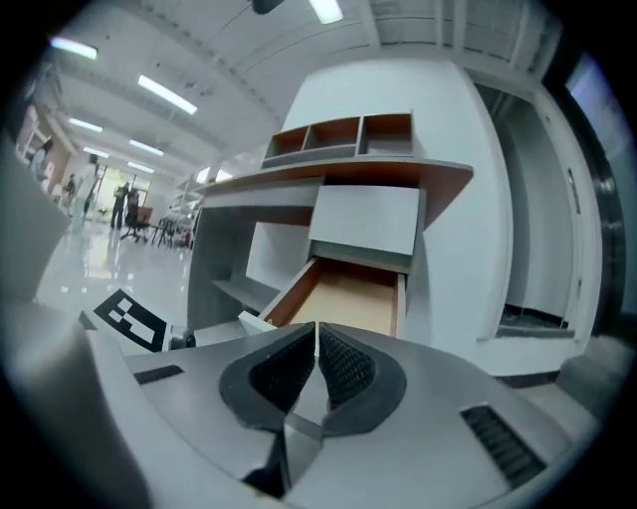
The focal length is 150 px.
Is the gap between the camera and the surface at x=251, y=340 smaller than 170 millimetres?
yes

Is the gap between the camera and the surface at x=242, y=301 smaller than 830 millimetres?
yes

Is the gap between the camera and the surface at x=260, y=206 smaller than 500 millimetres?
yes

Is the gap between the camera and the surface at x=403, y=233 smaller than 90 millimetres?
no

Is the gap between the camera and the surface at x=279, y=117 smaller than 1000 millimetres?
no

Is the gap between the camera and the surface at x=269, y=189 smaller than 300 millimetres?
no

